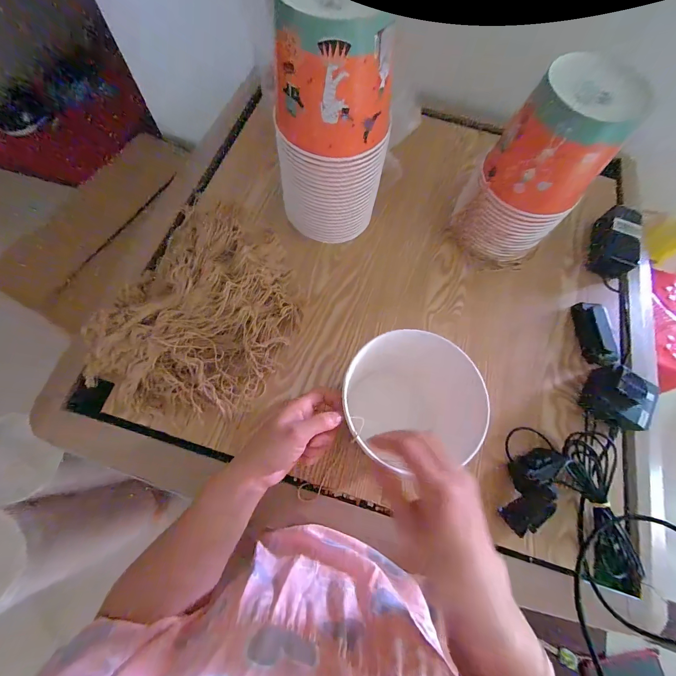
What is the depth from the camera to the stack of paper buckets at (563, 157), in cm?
47.3
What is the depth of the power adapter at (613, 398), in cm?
47.4
